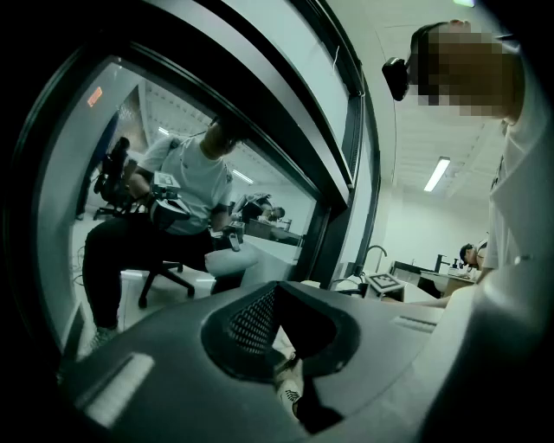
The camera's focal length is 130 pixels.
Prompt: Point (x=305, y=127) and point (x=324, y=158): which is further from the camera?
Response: point (x=324, y=158)

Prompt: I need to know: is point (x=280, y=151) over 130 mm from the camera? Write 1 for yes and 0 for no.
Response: 1

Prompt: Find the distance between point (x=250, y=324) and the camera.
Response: approx. 67 mm

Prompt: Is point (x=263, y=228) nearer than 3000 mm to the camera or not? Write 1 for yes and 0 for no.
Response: 1

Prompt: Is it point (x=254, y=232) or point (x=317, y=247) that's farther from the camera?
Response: point (x=254, y=232)

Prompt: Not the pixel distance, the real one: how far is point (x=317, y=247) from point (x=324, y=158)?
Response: approx. 414 mm

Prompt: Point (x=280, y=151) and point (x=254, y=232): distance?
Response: approx. 1505 mm

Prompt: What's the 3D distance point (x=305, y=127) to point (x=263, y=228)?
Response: approx. 1492 mm

